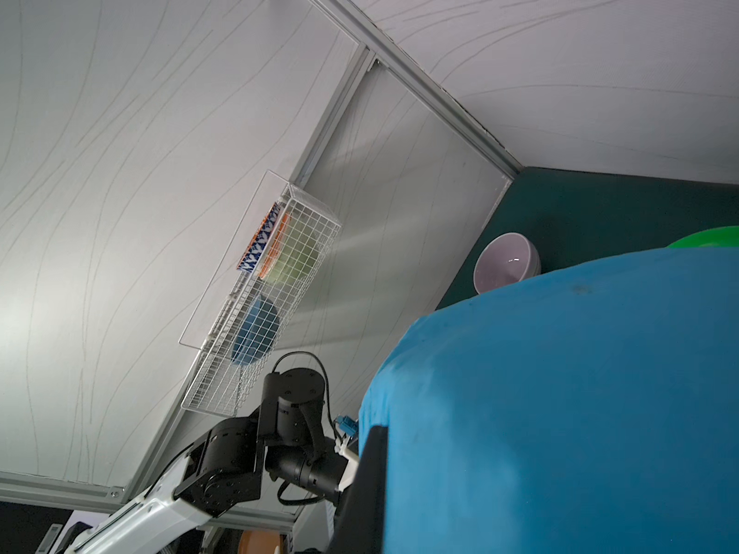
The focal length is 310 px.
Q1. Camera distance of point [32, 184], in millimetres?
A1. 490

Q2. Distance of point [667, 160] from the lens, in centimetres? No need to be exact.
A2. 38

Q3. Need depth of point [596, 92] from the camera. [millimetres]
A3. 346

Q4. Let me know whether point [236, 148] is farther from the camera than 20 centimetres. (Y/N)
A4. Y.

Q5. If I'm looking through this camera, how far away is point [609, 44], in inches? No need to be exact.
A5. 11

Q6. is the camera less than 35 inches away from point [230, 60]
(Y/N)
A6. Y.

